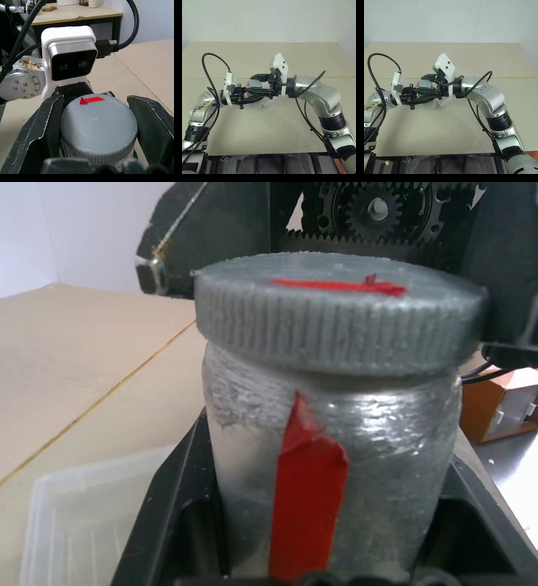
Estimate the distance from the camera to the jar at 337,434. Answer in millimeters.
=> Looks like 55 mm.
What's the z-distance of the point at 346,214 from the camera? Answer in millimeters.
=> Roughly 104 mm from the viewpoint.
Find the depth of the point at 436,220. Answer in millimeters.
=> About 95 mm.
the depth at the point at 81,407? Answer in millimeters.
=> It's 331 mm away.
How much is the distance from the jar at 337,434 to the point at 72,439? Answer in millimeters.
=> They're about 302 mm apart.
In this image, is the point at 249,477 over 27 mm away from the camera? (yes/no)
=> Yes.
What's the camera depth reading for the point at 72,434? Answer in millimeters.
=> 296 mm, roughly.
Check the photo: how much farther is the point at 72,439 than the point at 474,492? Answer in millimeters.
=> Depth difference is 230 mm.
